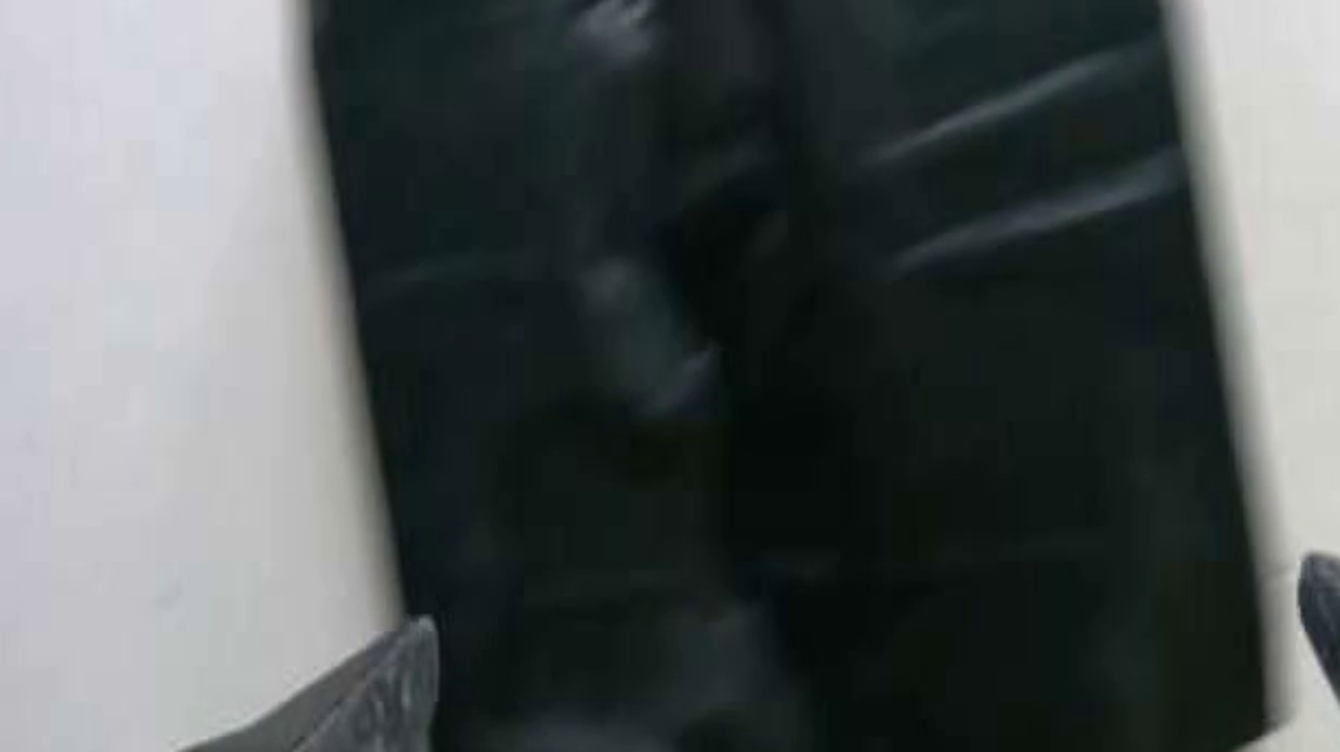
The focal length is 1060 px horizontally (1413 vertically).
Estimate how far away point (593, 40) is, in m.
0.357
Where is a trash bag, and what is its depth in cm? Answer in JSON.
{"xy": [746, 77], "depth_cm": 35.2}
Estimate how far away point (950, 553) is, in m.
0.368
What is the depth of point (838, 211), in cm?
35.4
